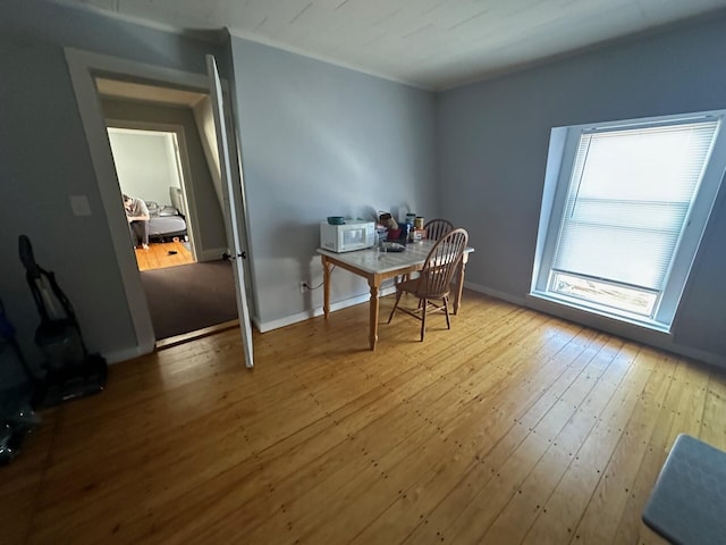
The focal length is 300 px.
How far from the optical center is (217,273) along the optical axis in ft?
14.2

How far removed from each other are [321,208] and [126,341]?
6.08 feet

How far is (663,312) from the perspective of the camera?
97.7 inches

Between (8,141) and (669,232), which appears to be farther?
(669,232)

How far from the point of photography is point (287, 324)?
9.15ft

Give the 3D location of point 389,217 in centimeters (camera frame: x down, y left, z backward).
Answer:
(-57, -28, -306)

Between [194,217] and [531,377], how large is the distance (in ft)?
16.4

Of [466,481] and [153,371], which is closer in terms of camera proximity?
[466,481]

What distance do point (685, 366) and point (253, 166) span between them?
358 centimetres

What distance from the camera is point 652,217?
2.43m

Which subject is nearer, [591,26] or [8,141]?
[8,141]

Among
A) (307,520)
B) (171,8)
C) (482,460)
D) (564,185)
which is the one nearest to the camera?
(307,520)

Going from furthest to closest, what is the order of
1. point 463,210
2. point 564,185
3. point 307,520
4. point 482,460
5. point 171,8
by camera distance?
1. point 463,210
2. point 564,185
3. point 171,8
4. point 482,460
5. point 307,520

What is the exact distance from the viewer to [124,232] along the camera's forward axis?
2.05 m

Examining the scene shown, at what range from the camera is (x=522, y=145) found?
9.54 feet

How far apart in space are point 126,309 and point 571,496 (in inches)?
114

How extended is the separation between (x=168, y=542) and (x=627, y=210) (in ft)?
12.1

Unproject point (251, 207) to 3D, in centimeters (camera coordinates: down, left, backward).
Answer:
(-52, 89, -236)

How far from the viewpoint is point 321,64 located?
2.47m

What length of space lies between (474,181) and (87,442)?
3.80 m

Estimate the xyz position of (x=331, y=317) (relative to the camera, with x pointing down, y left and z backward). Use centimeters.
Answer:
(45, 31, -297)

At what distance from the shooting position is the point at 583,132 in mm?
2703

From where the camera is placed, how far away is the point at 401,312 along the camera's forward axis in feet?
10.1
